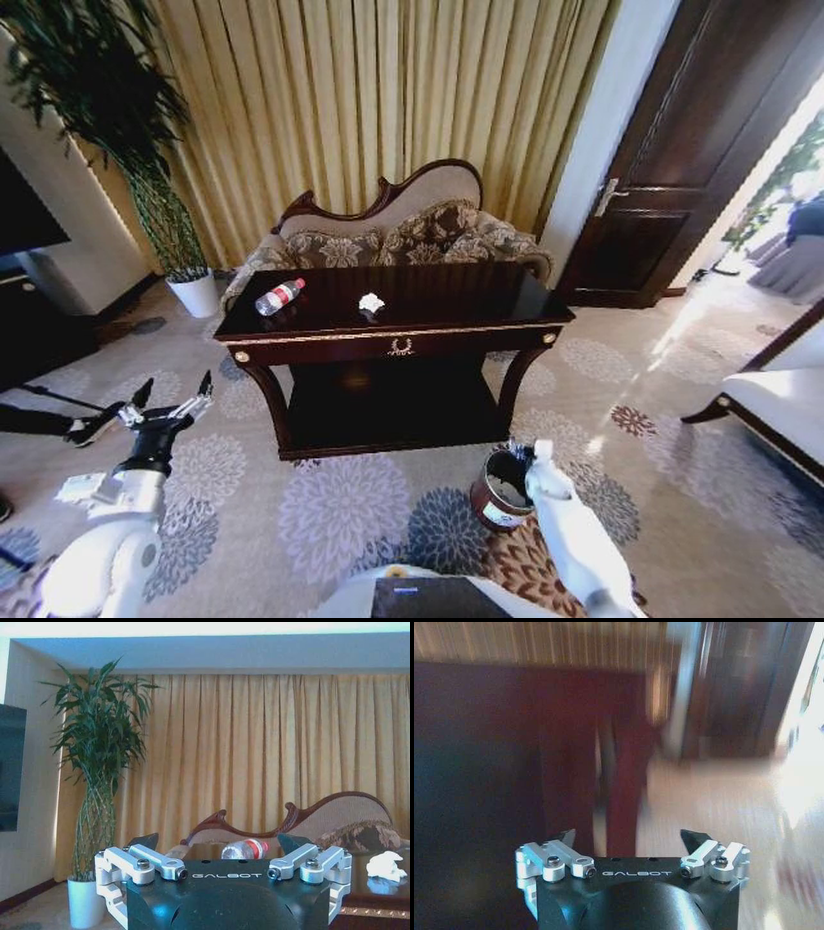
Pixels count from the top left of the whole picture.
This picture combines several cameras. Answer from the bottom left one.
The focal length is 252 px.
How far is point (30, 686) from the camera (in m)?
2.337
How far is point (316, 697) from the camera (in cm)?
267.5
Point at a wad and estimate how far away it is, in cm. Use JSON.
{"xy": [386, 866], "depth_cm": 56.8}
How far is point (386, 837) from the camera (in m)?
1.705
